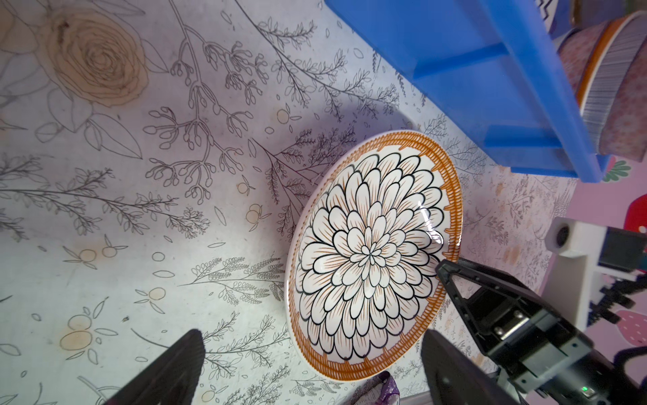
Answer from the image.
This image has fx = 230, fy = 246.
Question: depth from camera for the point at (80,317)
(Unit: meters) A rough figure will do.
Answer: approx. 0.13m

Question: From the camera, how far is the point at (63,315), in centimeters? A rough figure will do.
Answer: approx. 12cm

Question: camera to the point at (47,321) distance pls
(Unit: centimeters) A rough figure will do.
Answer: approx. 12cm

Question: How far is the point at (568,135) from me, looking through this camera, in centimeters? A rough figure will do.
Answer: approx. 19cm

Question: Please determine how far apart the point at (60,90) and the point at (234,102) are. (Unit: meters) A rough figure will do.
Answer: approx. 0.08m

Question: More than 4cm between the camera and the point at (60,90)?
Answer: yes

